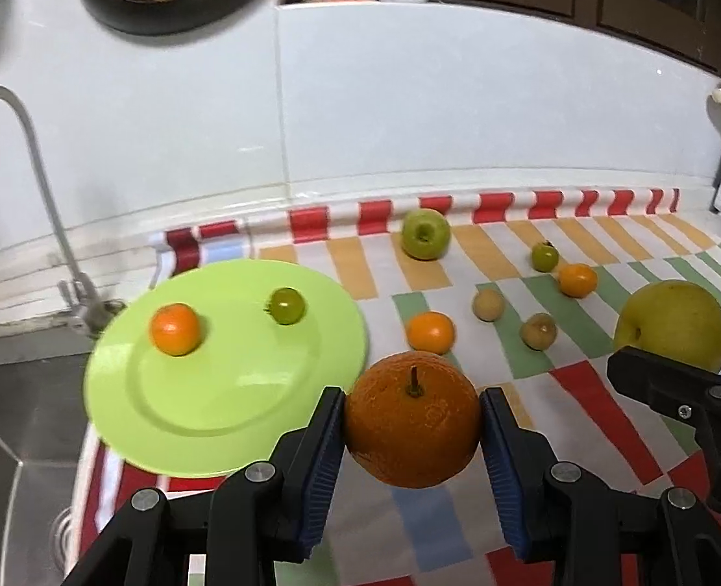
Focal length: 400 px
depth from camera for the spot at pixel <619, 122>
That's 40.8 centimetres.
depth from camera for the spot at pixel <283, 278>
That's 34.4 centimetres.
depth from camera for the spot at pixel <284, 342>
That's 29.4 centimetres.
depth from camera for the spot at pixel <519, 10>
That's 37.1 centimetres.
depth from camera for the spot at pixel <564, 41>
That's 33.9 centimetres.
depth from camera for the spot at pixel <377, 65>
That's 34.2 centimetres.
